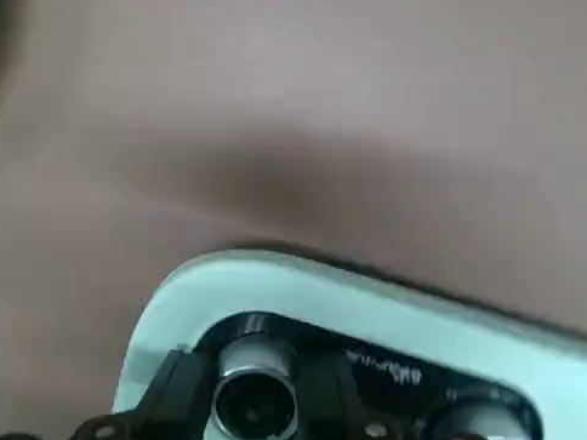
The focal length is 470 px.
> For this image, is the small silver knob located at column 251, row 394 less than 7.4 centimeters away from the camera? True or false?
false
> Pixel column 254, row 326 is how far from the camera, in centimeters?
16.9 centimeters
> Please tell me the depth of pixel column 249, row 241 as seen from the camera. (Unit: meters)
0.215 meters
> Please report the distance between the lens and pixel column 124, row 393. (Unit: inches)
6.9 inches
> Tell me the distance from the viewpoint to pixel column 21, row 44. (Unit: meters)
0.200 meters
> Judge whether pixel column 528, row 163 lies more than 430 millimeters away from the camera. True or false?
false
